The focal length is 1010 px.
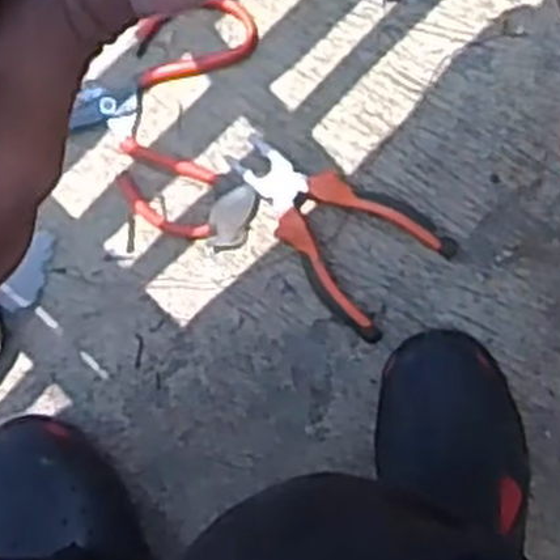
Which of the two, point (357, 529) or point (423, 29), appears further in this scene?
point (423, 29)

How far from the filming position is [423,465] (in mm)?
648

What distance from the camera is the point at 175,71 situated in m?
0.677

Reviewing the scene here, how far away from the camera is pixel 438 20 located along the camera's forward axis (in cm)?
66.9

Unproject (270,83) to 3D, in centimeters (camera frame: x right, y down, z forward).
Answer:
(-0.6, -12.9, 67.6)

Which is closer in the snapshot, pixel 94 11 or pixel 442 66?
pixel 94 11

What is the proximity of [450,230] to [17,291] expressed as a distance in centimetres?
29.2

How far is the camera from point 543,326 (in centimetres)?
68.1

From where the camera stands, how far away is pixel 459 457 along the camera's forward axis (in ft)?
2.117

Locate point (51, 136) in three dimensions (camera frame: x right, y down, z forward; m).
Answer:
(-0.047, -0.030, 0.217)

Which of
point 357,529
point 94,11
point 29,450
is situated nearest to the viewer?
point 94,11

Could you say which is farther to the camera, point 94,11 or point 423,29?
point 423,29

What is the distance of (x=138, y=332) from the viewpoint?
693 mm

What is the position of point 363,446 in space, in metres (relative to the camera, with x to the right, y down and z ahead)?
(0.057, 0.115, 0.688)

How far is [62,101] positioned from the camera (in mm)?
215

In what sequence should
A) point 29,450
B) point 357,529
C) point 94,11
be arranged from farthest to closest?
point 29,450, point 357,529, point 94,11

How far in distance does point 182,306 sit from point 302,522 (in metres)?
0.392

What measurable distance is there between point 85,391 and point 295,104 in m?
0.240

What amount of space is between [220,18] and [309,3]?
0.194 ft

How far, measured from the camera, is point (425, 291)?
2.235 feet

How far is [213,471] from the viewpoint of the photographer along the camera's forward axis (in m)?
0.697

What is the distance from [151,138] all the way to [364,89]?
14.5cm

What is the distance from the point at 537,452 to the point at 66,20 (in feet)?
1.810
